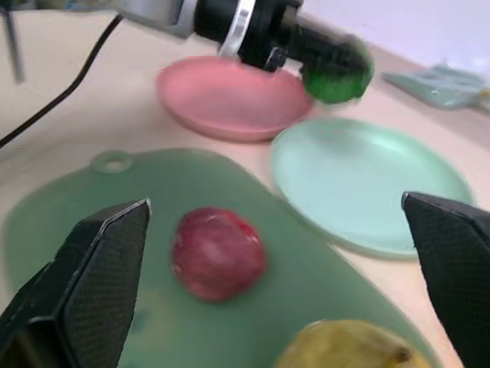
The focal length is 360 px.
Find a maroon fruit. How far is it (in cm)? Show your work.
Pixel: (219, 254)
Edge pixels: (194, 210), (236, 293)
Apparent size = √((236 − 194)² + (293 − 210)²) = 93 px
Physical size ≈ 5.9 cm
Distance from the camera = focal length × physical size ÷ apparent size = 360 × 5.9 ÷ 93 = 22.8 cm
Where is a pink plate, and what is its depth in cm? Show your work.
Pixel: (223, 98)
Edge pixels: (157, 84), (305, 116)
Apparent size = √((305 − 157)² + (116 − 84)²) = 151 px
Physical size ≈ 18.4 cm
Distance from the camera = focal length × physical size ÷ apparent size = 360 × 18.4 ÷ 151 = 43.9 cm
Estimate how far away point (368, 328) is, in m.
0.156
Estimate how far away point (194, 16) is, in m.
0.253
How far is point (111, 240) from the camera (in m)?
0.074
